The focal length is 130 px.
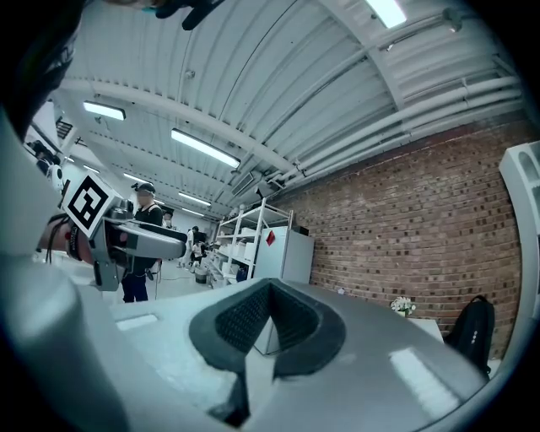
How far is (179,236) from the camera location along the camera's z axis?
22.5 centimetres

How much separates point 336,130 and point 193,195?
5.34m

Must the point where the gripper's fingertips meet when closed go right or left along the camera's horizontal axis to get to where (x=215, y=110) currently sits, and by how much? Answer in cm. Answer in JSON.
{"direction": "left", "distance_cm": 77.1}

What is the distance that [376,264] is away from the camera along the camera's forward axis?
101.0cm

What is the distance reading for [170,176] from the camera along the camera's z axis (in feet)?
11.99

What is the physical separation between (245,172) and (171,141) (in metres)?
1.84

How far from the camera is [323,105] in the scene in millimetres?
1198

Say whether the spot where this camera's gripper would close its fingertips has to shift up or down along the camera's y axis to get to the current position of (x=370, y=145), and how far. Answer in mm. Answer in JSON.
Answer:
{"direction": "up", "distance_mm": 911}

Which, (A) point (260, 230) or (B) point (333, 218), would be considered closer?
(B) point (333, 218)

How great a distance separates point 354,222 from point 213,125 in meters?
2.33

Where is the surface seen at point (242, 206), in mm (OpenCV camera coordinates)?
(-605, -264, 2946)

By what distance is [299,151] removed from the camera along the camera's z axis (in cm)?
204.1

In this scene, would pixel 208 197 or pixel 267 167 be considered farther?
pixel 208 197

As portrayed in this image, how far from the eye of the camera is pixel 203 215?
529.7 cm

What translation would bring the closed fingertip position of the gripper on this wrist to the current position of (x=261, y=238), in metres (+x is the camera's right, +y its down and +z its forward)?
(-0.096, 0.242, 1.682)

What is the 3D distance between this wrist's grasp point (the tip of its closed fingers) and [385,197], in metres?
1.66

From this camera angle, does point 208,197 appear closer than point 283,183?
No

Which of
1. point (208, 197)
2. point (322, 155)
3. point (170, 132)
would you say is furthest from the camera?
point (208, 197)

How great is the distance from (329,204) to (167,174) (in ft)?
15.70

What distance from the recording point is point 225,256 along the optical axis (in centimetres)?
305.4

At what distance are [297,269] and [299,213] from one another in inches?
40.86

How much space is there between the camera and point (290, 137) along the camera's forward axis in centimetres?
179.7

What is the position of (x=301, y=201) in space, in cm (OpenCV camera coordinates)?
(60.2, -29.7, 226.1)

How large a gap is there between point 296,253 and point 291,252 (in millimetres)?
88

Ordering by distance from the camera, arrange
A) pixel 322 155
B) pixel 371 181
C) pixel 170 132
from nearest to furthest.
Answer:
pixel 371 181 < pixel 322 155 < pixel 170 132

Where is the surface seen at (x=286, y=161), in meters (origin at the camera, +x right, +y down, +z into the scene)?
(0.339, -1.056, 2.279)

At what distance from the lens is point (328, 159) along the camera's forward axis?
5.314 feet
